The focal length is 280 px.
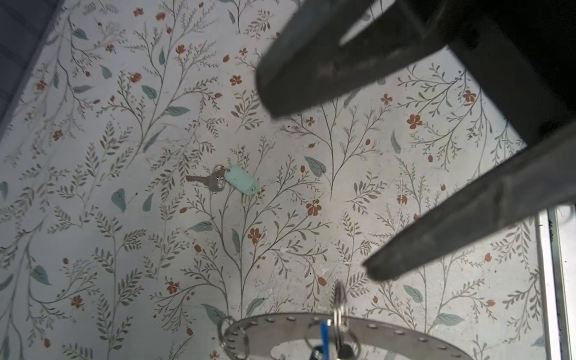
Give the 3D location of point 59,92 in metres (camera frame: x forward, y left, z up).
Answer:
(0.475, 0.327, 0.116)

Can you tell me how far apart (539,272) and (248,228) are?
32.5 cm

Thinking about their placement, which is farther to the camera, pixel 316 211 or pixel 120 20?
pixel 120 20

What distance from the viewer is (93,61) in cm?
48.3

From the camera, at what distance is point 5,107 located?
0.485 metres

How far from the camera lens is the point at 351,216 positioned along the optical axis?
1.037ft

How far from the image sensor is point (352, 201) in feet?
1.056

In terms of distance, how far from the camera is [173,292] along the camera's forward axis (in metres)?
0.333

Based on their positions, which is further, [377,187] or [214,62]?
[214,62]

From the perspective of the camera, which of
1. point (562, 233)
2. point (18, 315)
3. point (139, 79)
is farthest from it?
point (139, 79)

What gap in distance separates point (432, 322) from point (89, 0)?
67.5 cm

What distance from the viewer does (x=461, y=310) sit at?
0.844 ft

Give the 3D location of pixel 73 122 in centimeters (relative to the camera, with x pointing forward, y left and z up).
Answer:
(44.9, 29.4, 7.2)

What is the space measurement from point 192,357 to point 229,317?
2.08 inches

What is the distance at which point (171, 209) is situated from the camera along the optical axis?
36.9 cm

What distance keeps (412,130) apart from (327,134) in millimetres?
106

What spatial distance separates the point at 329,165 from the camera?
0.344 meters

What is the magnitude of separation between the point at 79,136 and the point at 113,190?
0.333ft

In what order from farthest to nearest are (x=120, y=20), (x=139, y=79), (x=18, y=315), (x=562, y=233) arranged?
(x=120, y=20), (x=139, y=79), (x=18, y=315), (x=562, y=233)

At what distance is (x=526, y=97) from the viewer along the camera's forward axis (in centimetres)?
8.2

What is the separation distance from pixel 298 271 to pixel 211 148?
0.188 m

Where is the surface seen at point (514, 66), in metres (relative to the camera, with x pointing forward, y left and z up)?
(0.082, -0.073, 0.034)
